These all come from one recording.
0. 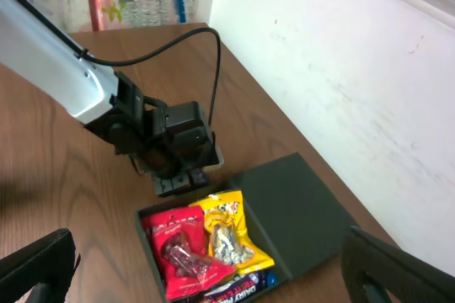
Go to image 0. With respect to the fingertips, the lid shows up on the right side of the frame.
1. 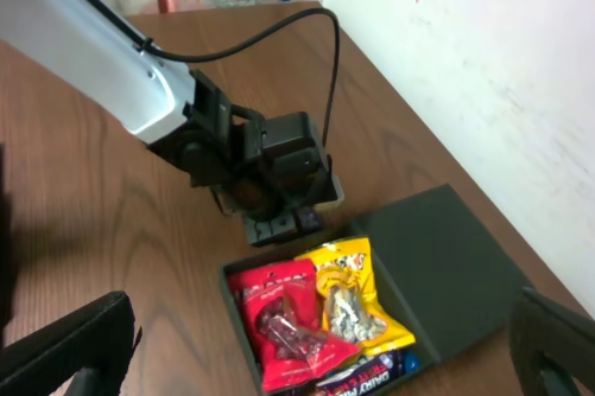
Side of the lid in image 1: right.
